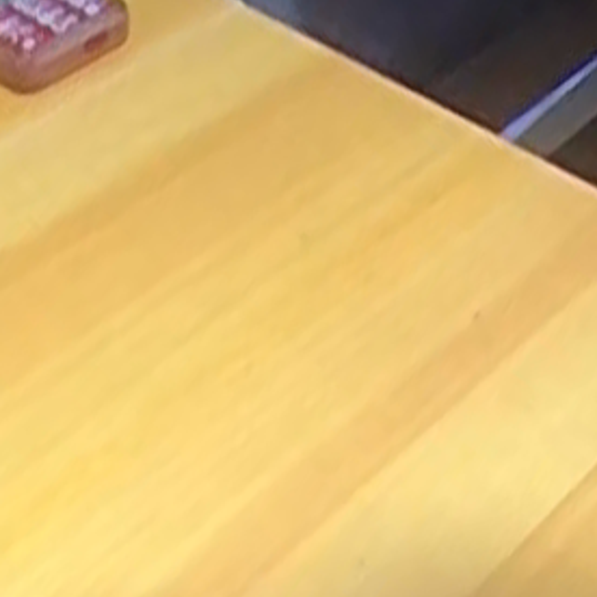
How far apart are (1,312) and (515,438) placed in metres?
0.175

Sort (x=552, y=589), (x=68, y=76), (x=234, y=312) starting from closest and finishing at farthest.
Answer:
(x=552, y=589) → (x=234, y=312) → (x=68, y=76)

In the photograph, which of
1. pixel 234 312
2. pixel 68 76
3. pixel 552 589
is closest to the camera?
pixel 552 589

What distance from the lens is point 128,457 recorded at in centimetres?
45.5

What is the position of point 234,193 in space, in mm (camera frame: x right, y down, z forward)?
(-23, -38, 537)

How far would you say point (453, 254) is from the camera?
0.514m

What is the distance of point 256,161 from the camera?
0.549 meters

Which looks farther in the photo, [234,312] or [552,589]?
[234,312]

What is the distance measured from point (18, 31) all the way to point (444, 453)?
0.250m

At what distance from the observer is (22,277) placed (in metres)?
0.504

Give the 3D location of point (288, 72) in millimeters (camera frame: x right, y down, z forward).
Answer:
(-4, -90, 592)

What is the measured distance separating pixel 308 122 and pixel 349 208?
53 mm

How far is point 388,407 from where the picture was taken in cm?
46.7

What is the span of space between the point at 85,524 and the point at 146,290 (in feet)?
0.321

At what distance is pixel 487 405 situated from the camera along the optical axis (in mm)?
463

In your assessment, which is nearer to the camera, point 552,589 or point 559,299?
point 552,589

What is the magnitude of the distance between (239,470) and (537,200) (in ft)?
0.526

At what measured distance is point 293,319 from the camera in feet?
1.619

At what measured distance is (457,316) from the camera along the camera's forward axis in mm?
494

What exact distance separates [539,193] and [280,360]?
0.125m

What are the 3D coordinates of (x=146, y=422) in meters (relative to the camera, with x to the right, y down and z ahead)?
(-0.048, 0.039, 0.464)

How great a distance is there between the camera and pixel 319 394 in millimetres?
471

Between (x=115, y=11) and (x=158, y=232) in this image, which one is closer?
(x=158, y=232)
